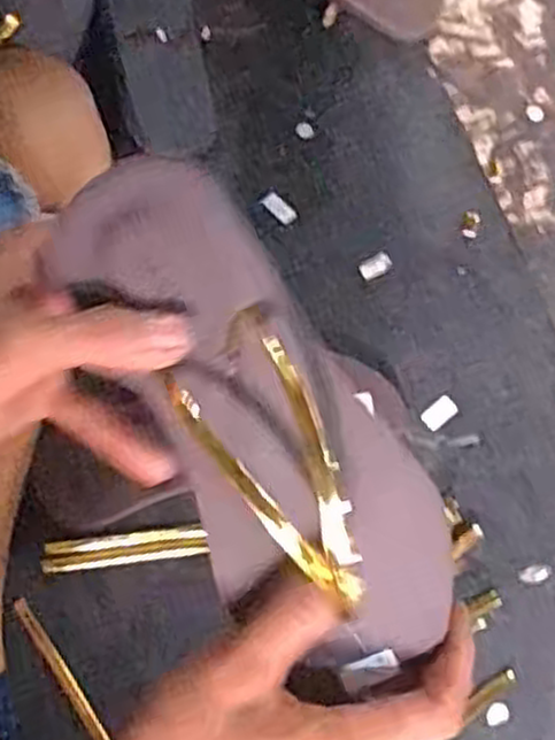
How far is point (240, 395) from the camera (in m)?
0.32
